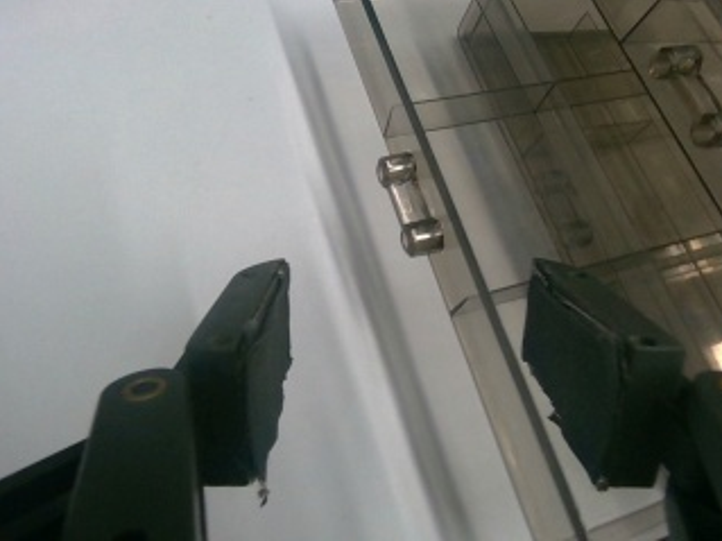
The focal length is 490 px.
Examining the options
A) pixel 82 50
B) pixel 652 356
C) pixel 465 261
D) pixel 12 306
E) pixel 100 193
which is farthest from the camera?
pixel 82 50

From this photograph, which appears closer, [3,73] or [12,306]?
[12,306]

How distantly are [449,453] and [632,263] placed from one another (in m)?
0.10

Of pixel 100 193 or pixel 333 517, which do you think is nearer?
pixel 333 517

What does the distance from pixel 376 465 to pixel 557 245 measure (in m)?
0.12

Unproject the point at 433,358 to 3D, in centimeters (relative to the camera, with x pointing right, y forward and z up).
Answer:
(2.8, 19.0, -3.4)

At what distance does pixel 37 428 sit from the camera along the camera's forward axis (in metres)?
0.15

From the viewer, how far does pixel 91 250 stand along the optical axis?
0.582ft

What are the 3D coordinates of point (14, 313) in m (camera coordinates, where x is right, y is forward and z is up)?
(-0.116, 0.165, -0.014)

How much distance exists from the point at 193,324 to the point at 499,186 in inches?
5.74

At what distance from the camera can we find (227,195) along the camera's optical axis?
7.74 inches

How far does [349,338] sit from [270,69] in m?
0.13

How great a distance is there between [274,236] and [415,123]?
7.3 centimetres

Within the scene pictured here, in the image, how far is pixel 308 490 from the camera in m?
0.17

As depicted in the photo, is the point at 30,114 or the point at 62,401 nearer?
the point at 62,401

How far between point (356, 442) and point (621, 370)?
119 millimetres

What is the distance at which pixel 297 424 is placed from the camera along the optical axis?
6.74 inches

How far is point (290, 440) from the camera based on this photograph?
0.17m

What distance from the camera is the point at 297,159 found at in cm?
21.0

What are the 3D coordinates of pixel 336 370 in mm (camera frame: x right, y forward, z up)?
(-9, 181, -36)

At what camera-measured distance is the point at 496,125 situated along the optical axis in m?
0.24

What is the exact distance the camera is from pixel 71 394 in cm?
16.0

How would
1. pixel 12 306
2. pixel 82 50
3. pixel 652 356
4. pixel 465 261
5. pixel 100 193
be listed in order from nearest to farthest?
pixel 652 356, pixel 465 261, pixel 12 306, pixel 100 193, pixel 82 50
